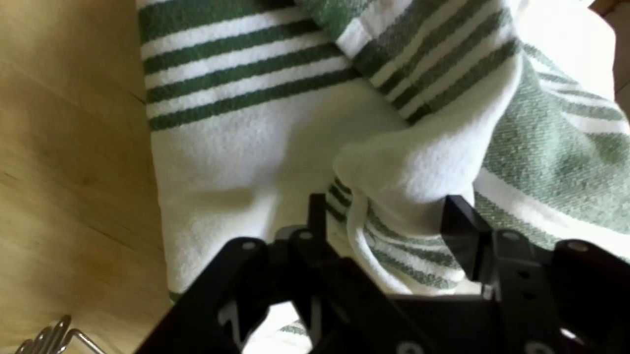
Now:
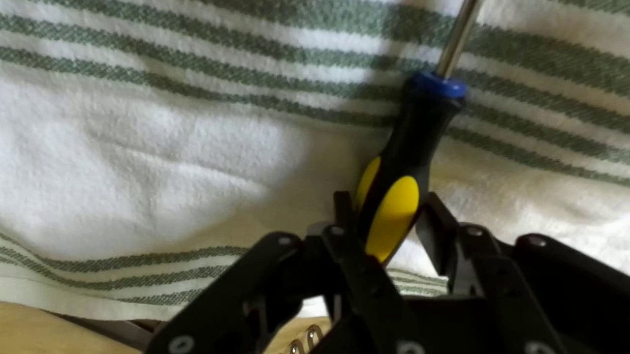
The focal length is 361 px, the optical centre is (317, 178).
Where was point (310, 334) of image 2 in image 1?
[60, 323]
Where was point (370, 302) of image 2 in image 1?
on the gripper
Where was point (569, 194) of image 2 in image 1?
hidden
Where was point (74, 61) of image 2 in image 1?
out of view
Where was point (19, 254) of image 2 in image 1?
out of view
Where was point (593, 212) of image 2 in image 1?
hidden
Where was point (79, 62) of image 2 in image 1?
out of view
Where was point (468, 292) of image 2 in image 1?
on the gripper
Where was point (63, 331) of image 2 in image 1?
out of view
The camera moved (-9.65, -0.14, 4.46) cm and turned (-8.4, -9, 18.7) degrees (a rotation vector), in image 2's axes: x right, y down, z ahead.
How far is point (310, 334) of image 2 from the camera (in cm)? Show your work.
Same point in image 1: (60, 323)
Lens distortion: small
Corrected for the turn = (60, 323) rotated by (8.4, 9, -18.7) degrees = (190, 312)
Disparity in x = 190 − 310 = -120 px
Pixels from centre = 190 − 317 = -127 px
Depth = (focal length × move right − pixels from centre × move ahead) / disparity = (361 × (-9.65) − (-127) × 4.46) / (-120) = (-3483.65 − (-566.42)) / (-120) = -2917.23 / (-120) = 24.3 cm
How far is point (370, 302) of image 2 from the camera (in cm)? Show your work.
Same point in image 1: it moves with the camera, so can't triangulate
Depth ≈ 8.5 cm
